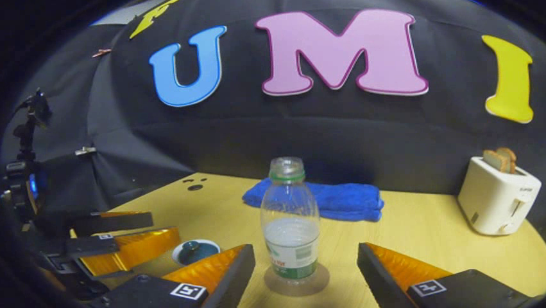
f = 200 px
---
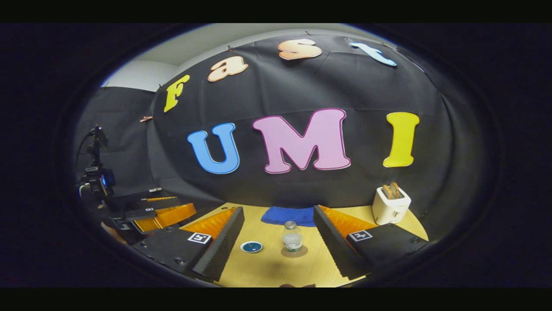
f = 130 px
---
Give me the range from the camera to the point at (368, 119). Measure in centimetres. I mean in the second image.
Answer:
40.9 cm
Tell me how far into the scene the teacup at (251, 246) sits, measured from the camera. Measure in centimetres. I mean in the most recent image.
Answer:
44.8 cm
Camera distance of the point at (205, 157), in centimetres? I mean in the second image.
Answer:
64.7 cm
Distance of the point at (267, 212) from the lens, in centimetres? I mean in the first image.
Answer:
18.4 cm
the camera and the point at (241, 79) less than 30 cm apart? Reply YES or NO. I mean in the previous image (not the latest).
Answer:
NO
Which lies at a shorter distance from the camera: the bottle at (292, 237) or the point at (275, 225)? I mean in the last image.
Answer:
the bottle at (292, 237)
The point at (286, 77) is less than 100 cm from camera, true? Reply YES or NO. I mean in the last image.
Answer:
YES
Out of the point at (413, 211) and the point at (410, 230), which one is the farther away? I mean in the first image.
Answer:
the point at (413, 211)
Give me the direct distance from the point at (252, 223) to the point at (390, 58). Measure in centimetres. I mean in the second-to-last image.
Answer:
55.3 cm
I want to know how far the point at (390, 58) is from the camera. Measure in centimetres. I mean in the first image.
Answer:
33.8 cm
